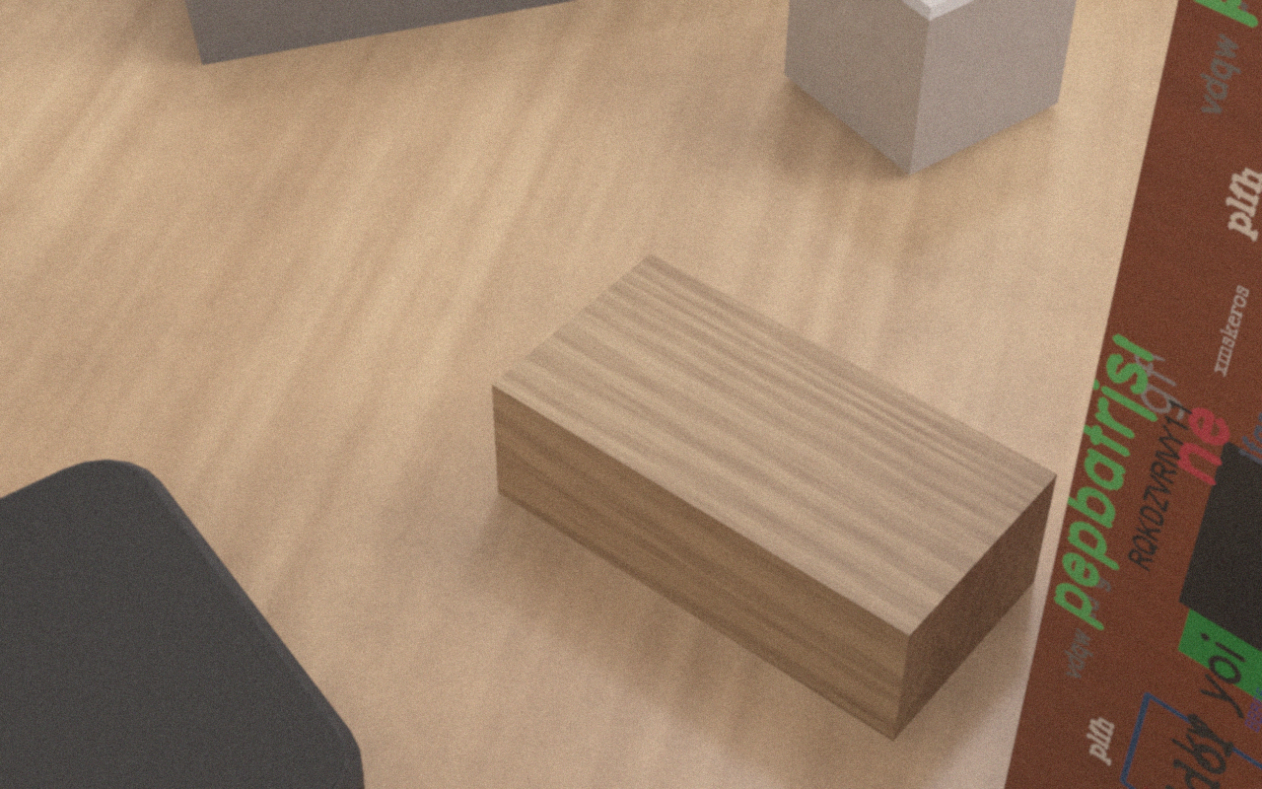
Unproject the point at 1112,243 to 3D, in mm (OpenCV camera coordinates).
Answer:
(76, -24, 345)

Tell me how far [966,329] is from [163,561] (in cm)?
12.4

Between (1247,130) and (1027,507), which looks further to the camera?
(1027,507)

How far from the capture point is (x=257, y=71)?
37.4 centimetres

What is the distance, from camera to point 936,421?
287mm

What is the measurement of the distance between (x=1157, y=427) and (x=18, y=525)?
0.155 meters

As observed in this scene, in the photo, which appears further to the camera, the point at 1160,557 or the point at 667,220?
the point at 667,220

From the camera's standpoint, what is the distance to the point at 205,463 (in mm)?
310

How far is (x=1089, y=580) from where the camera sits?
234 mm

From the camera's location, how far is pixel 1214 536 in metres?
0.217

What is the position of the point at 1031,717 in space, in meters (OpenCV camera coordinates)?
(0.047, 0.038, 0.254)

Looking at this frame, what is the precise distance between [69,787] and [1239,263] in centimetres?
15.1

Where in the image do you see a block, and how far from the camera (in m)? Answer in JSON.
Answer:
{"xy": [772, 489], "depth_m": 0.278}

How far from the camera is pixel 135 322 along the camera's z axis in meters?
0.331

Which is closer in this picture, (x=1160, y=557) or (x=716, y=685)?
(x=1160, y=557)

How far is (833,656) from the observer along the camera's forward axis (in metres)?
0.275

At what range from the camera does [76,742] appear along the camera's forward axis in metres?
0.267

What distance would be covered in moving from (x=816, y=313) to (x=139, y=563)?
109 mm
